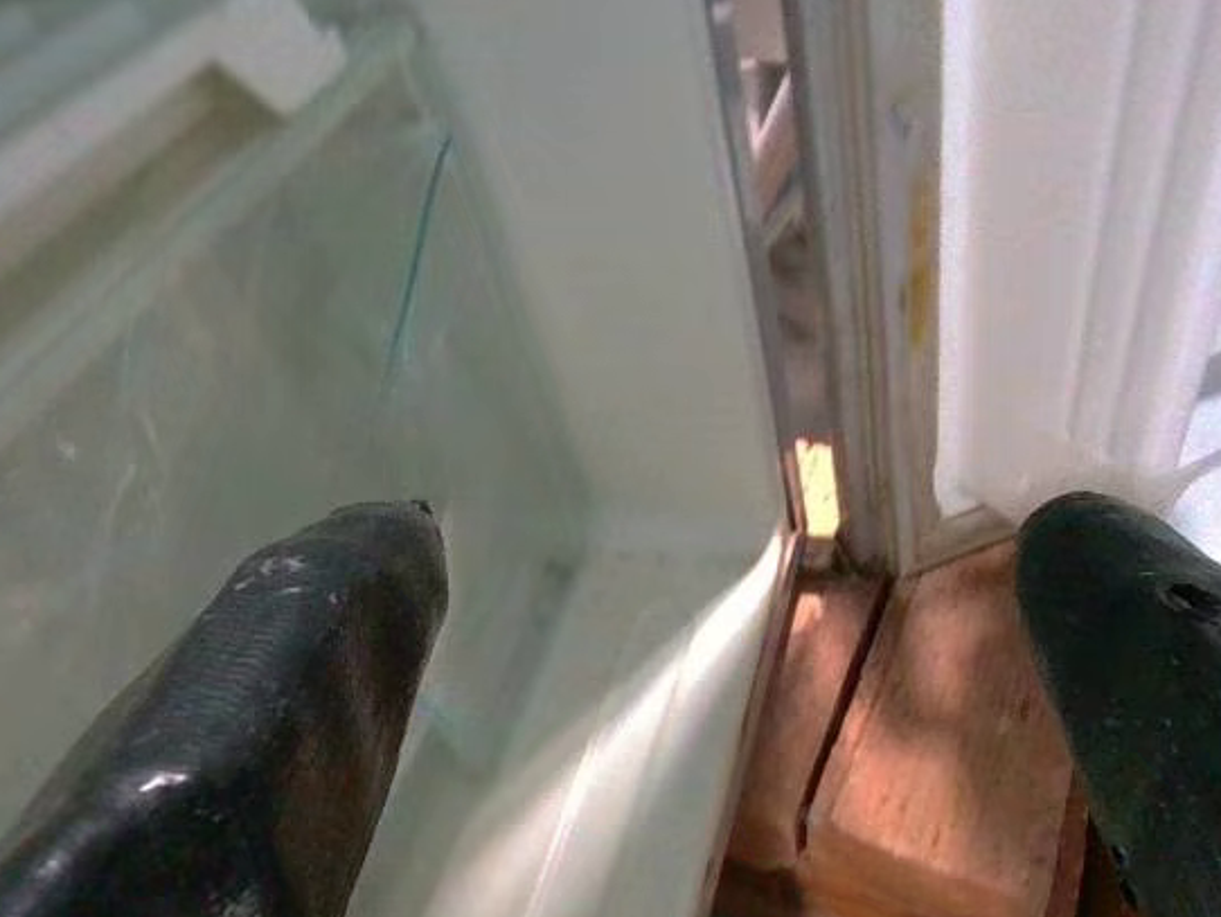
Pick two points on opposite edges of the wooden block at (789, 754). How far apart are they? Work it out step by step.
Physical span ≈ 13.8 cm
Opposite edges: (754, 867), (845, 577)
Span in pixels = √((845 − 754)² + (867 − 577)²) = 304 px
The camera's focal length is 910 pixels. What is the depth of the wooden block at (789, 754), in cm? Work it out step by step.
Depth = focal length × physical span ÷ span in pixels = 910 × 13.8 ÷ 304 = 41.3 cm
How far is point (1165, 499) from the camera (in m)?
0.262
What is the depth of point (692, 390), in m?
0.337
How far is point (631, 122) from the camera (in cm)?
25.9
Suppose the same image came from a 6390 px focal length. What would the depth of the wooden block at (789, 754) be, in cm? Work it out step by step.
Depth = focal length × physical span ÷ span in pixels = 6390 × 13.8 ÷ 304 = 290.1 cm
